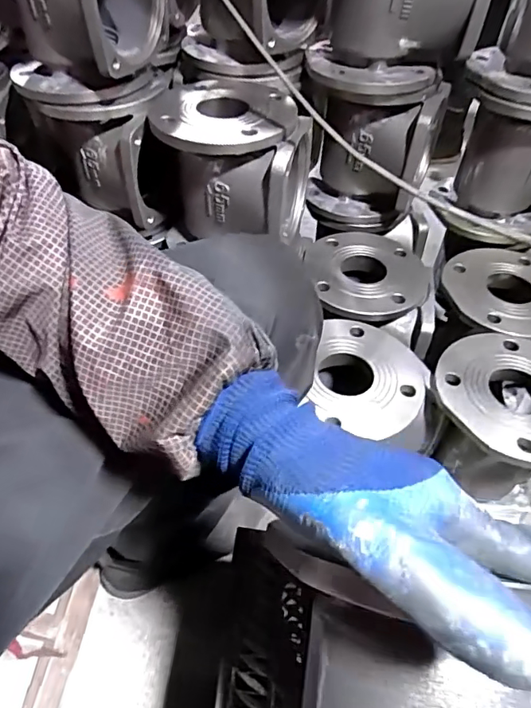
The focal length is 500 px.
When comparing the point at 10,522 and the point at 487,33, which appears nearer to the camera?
the point at 10,522

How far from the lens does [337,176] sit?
798mm

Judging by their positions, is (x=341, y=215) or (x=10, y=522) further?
(x=341, y=215)

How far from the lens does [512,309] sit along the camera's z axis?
66.7cm

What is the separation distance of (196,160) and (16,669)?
2.042ft

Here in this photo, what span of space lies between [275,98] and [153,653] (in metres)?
0.681

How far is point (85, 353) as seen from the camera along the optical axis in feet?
0.791

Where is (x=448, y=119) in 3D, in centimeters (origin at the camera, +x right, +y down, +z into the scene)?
(41.7, -53.7, 114.4)

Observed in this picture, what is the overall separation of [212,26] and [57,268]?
57.3cm

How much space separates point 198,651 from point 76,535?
0.364 m

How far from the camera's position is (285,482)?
211 millimetres

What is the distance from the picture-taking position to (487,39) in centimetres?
72.3

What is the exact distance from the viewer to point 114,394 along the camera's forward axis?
0.247 m

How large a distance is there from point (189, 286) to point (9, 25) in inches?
26.65

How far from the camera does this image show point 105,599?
60.3 cm

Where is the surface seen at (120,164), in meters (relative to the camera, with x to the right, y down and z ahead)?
(-0.185, -0.242, 0.624)

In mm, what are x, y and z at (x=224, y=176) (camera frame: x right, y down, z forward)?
(-50, -214, 594)

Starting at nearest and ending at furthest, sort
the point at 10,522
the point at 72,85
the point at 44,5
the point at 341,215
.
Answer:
the point at 10,522
the point at 44,5
the point at 72,85
the point at 341,215

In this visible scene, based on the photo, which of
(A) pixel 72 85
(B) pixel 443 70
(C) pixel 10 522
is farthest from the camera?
(B) pixel 443 70

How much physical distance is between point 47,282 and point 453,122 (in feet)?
3.825

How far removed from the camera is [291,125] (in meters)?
0.583

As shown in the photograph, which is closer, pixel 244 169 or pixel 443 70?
pixel 244 169

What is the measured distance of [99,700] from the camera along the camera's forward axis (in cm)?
54.0
